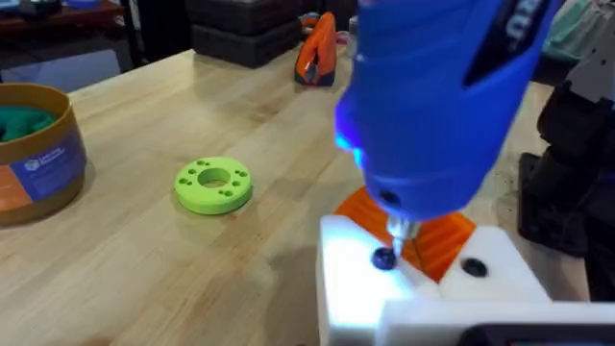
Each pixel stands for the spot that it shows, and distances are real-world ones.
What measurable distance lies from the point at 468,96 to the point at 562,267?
0.403 m

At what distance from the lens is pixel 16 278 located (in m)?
0.310

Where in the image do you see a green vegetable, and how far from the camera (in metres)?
(21, 122), 0.351 metres

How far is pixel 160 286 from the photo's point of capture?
31.6cm

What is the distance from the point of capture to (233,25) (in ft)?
2.302

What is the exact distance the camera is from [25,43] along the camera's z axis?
2342mm

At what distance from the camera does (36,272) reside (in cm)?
31.6

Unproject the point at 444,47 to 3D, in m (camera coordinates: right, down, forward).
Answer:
(0.030, -0.028, 0.075)

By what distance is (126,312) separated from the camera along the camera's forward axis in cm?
29.3

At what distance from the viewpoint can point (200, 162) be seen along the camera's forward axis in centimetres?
43.3

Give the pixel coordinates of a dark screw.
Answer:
(384, 259)

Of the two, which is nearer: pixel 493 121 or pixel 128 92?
pixel 493 121

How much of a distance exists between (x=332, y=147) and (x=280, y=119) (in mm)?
110

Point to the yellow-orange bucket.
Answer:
(43,163)

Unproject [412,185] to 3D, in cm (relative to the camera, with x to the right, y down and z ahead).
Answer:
(3.0, 0.3, 9.8)

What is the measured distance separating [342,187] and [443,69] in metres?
0.377

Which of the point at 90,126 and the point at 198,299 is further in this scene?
the point at 90,126

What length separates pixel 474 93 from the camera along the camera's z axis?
0.261 ft

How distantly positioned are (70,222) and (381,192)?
0.375 meters

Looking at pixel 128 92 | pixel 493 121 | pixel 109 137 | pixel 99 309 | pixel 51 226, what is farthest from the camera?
pixel 128 92
